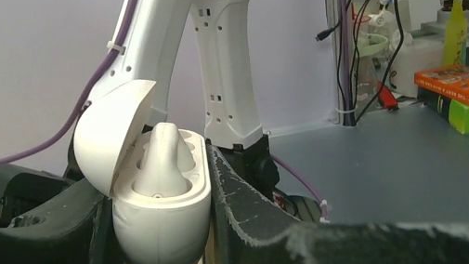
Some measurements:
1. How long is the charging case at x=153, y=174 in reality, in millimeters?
52 millimeters.
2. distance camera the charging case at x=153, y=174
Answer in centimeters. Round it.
9 centimeters.
